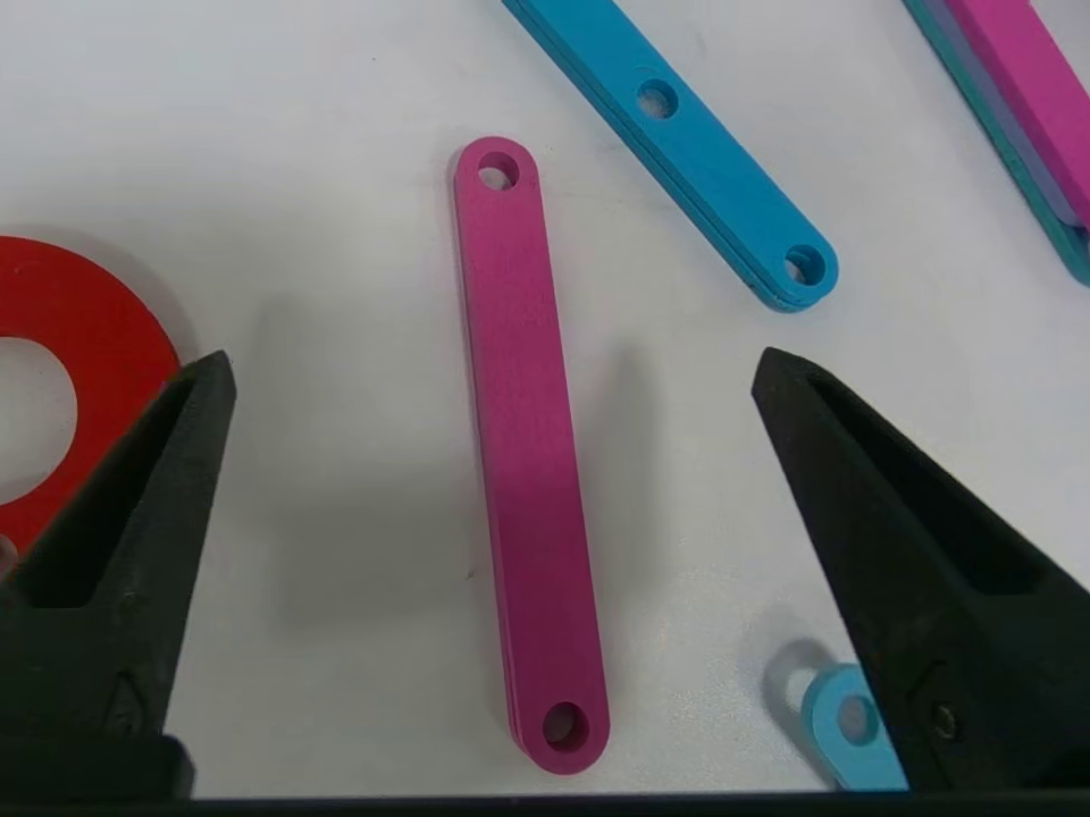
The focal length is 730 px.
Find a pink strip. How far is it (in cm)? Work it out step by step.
Location: (522, 401)
Endpoints: (494, 138), (565, 773)
Apparent span = √((565 − 494)² + (773 − 138)²) = 639 px
True span ≈ 12.9 cm
Distance from the camera = focal length × true span / apparent span = 730 × 12.9 / 639 = 14.7 cm
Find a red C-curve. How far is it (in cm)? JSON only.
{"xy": [58, 304], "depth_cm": 13.8}
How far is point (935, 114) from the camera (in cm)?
19.2
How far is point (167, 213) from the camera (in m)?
0.151
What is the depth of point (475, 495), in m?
0.149
